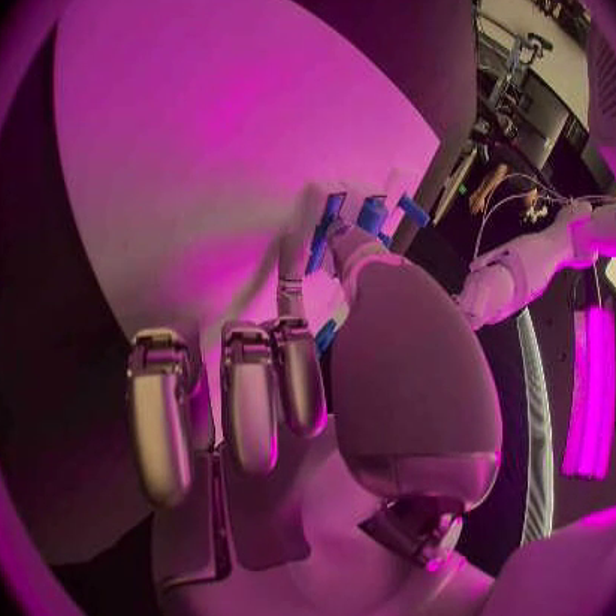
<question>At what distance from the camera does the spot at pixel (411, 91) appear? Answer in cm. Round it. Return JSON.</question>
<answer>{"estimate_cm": 12}</answer>
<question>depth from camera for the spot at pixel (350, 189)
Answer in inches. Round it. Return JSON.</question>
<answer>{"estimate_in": 5}</answer>
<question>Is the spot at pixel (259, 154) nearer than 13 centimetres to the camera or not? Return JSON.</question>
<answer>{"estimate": true}</answer>
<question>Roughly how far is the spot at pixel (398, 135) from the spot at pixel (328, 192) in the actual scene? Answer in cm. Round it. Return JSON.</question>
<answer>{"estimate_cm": 10}</answer>
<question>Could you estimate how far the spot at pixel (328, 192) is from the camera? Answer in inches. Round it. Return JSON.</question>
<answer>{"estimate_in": 4}</answer>
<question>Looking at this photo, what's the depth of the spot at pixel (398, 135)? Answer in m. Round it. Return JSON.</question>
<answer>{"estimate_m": 0.14}</answer>
